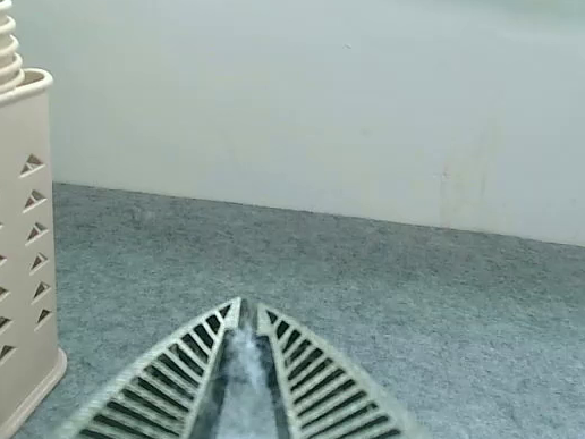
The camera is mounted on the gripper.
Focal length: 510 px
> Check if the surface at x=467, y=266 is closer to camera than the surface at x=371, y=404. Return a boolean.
False
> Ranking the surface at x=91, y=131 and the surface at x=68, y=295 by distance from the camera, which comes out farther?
The surface at x=91, y=131
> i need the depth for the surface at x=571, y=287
44.4cm
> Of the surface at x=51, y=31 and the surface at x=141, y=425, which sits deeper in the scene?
The surface at x=51, y=31
